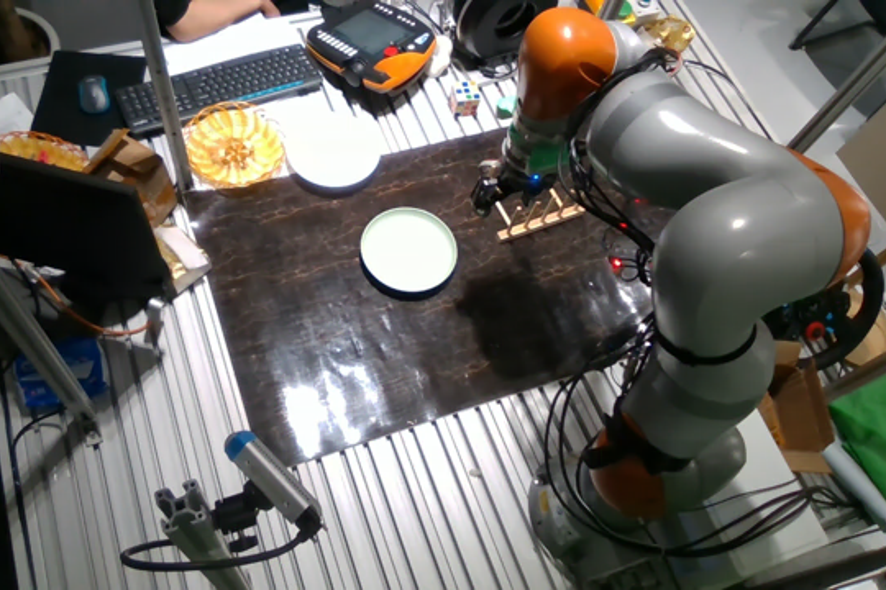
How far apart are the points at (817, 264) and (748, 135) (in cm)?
17.4
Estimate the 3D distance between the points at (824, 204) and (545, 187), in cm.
62.6
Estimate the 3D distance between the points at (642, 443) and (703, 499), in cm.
12.7
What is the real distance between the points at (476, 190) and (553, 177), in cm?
13.6
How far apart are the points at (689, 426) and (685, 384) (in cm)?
6.3
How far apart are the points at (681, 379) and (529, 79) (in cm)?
44.2
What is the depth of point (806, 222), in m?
0.696
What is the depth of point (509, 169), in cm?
119.9
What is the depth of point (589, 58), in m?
0.946
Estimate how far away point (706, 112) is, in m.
0.818
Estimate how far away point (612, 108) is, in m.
0.863
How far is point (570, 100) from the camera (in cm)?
99.2
